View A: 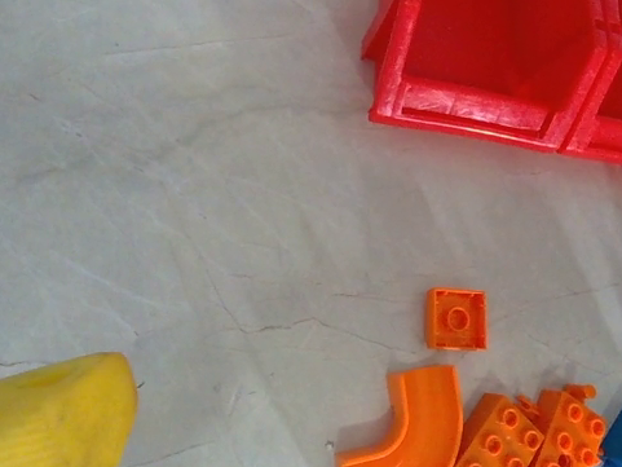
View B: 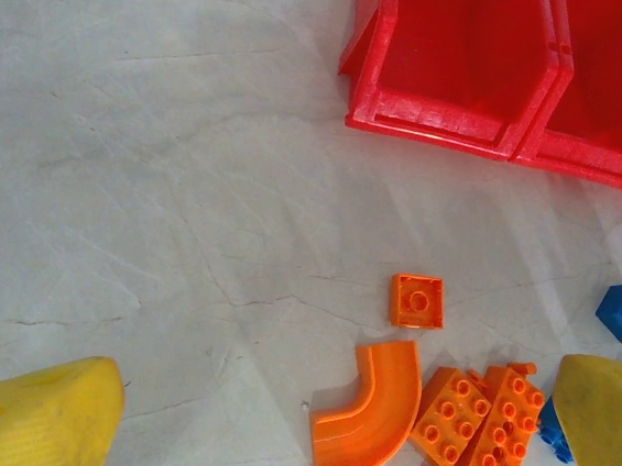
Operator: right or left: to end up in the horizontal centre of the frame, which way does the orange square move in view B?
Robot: Left.
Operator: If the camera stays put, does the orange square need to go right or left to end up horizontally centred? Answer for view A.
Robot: Left.
